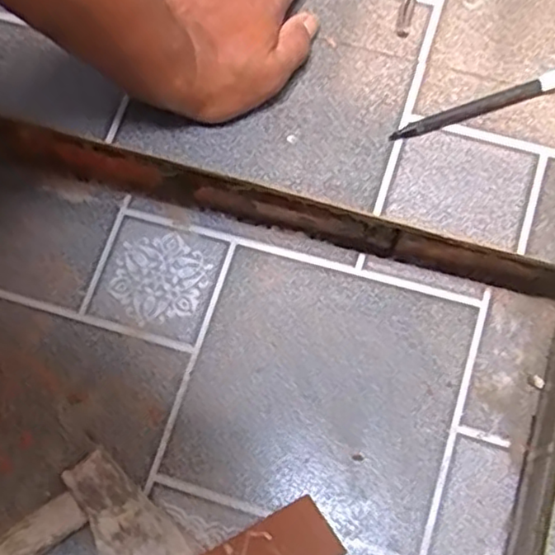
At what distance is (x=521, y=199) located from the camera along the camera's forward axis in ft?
1.540

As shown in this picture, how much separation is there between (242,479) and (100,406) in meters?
0.122

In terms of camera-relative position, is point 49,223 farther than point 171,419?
Yes

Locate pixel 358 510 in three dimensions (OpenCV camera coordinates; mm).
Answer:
(57, 167, 444)

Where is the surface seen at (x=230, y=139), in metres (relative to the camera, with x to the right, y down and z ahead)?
(-0.036, -0.097, 0.479)

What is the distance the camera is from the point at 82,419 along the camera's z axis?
46.7 cm

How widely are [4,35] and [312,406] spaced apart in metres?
0.373

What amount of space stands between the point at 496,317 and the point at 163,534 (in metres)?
0.296

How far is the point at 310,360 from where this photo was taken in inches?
19.20

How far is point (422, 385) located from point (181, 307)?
19.4cm

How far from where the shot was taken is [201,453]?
0.458 metres

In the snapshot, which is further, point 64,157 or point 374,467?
point 64,157

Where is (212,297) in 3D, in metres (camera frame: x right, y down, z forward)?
(-0.053, 0.017, 0.506)

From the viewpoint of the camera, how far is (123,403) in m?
0.471

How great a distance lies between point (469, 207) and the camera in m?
0.465

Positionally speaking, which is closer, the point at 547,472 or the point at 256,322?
the point at 547,472

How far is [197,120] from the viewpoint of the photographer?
18.81 inches

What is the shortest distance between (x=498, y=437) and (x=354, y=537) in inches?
5.00

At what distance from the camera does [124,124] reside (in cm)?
47.6

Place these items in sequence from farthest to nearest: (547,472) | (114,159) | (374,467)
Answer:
(114,159), (374,467), (547,472)

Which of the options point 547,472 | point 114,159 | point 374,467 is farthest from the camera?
point 114,159

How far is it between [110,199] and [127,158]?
0.147 feet

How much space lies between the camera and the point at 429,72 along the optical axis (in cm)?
50.5
